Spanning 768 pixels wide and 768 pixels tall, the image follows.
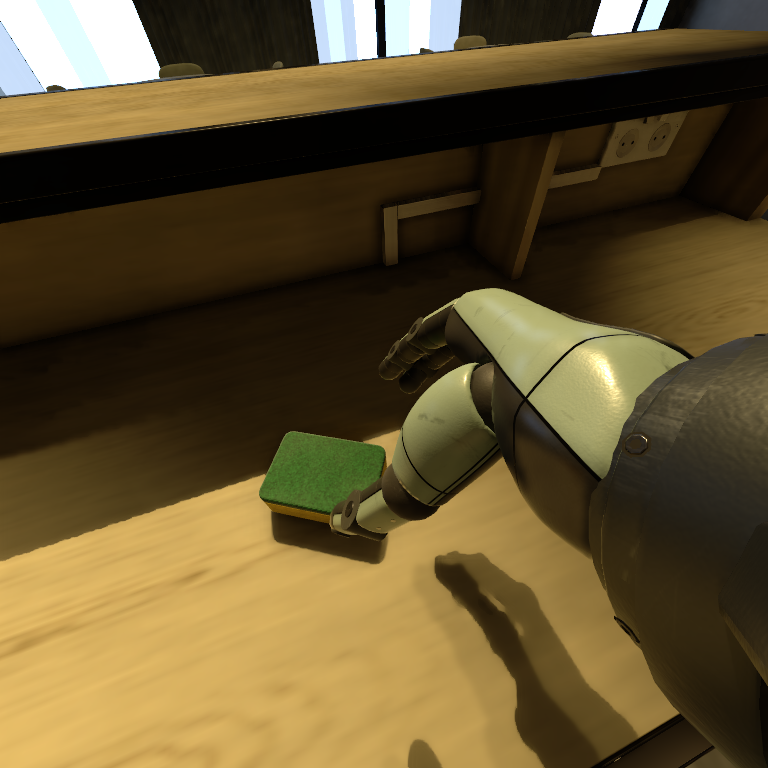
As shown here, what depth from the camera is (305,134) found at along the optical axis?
0.880 ft

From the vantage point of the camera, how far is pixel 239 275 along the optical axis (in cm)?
47.8

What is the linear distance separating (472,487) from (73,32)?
8.175 m

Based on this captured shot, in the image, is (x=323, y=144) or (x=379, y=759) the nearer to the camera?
(x=379, y=759)

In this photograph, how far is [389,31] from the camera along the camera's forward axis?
574.2cm

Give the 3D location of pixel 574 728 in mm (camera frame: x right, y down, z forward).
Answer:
(113, 204, 190)

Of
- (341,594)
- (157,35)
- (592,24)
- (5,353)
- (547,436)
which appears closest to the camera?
(547,436)

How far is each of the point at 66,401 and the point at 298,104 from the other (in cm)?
40.9

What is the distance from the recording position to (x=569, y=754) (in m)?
0.184

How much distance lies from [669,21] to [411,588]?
12430mm

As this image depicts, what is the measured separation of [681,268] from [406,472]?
2.058 ft

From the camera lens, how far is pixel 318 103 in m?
0.294

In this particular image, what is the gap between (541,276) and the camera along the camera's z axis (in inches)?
19.43

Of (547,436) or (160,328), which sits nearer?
(547,436)

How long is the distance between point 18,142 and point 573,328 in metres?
0.408

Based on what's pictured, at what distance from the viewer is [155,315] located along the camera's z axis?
474mm

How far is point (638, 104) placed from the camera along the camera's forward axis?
34.6cm

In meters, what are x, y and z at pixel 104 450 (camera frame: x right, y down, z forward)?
(-0.286, 0.068, 0.328)

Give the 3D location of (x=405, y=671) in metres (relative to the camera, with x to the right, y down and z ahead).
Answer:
(0.014, 0.188, 0.209)

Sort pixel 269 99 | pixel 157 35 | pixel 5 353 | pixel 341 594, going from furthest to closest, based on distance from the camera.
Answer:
pixel 157 35 → pixel 5 353 → pixel 269 99 → pixel 341 594

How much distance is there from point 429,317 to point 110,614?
12.31 inches

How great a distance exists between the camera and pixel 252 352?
41.3 cm

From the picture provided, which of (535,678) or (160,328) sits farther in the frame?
(160,328)
